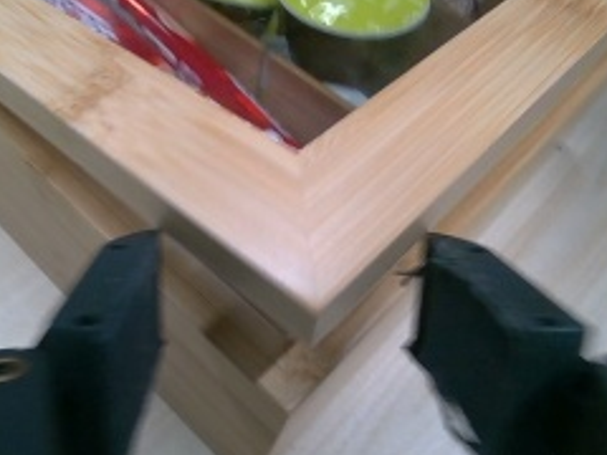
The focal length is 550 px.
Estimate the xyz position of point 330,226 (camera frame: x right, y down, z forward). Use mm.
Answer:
(4, 0, 90)

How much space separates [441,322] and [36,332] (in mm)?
147

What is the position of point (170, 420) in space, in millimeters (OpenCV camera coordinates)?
(-43, 63, 172)

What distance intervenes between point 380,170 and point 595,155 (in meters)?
0.232

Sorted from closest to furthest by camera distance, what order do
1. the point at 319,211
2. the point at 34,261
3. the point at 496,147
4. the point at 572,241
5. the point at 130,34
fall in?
the point at 319,211, the point at 496,147, the point at 130,34, the point at 34,261, the point at 572,241

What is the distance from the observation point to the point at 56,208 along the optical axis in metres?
0.133

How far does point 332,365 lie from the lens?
0.116 metres

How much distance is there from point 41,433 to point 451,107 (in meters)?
0.092

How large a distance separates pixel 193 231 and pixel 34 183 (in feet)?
0.231

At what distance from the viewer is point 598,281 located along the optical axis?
9.45 inches

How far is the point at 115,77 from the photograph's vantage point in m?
0.108

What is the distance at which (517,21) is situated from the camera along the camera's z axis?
0.145 m

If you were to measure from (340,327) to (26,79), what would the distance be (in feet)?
0.258

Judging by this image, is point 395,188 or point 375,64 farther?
point 375,64

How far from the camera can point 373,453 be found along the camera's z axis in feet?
0.588

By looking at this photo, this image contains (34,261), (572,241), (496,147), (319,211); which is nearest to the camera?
(319,211)

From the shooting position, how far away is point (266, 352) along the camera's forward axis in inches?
4.52

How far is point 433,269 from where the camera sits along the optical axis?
0.093 m

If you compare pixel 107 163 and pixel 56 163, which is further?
pixel 56 163

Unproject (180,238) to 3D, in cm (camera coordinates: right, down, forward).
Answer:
(-2.2, 0.2, 9.5)

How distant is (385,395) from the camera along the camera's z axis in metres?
0.192

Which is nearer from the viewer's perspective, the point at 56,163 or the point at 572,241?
the point at 56,163
